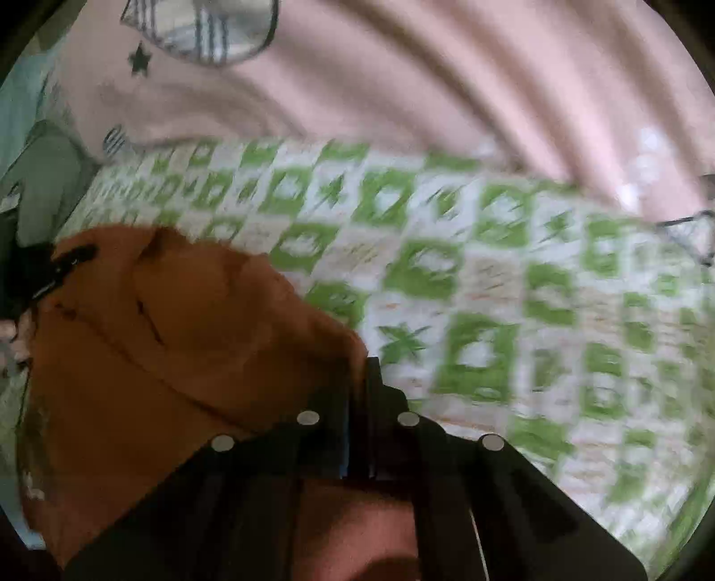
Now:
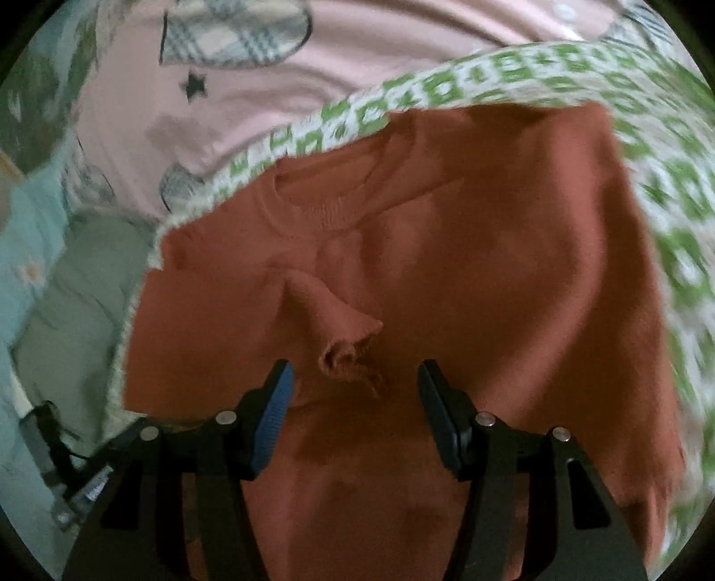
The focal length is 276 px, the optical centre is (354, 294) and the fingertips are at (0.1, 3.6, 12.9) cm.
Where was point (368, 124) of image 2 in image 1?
[275, 201]
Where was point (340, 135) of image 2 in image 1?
[244, 197]
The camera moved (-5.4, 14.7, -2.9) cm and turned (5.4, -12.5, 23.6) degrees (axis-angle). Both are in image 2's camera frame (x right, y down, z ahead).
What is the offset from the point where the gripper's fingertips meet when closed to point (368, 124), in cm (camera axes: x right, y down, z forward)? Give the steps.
In image 1: (275, 201)
Lens distortion: too large to triangulate
Depth by eye ≈ 25.0 cm
Right of the camera ≈ 1.4 cm
Down from the camera ≈ -17.9 cm
Offset = (right, down, depth) − fingertips = (1.4, -17.9, 25.0) − (0.1, 3.6, 12.9) = (1.3, -21.5, 12.1) cm
Between the fingers? no
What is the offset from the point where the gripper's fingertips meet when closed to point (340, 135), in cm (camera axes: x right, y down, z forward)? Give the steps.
In image 1: (244, 197)
Lens distortion: too large to triangulate
Depth by eye ≈ 26.7 cm
Right of the camera ≈ -1.5 cm
Down from the camera ≈ -17.6 cm
Offset = (right, down, depth) − fingertips = (-1.5, -17.6, 26.7) − (0.1, 3.6, 12.9) = (-1.6, -21.2, 13.8) cm
Between the fingers? no
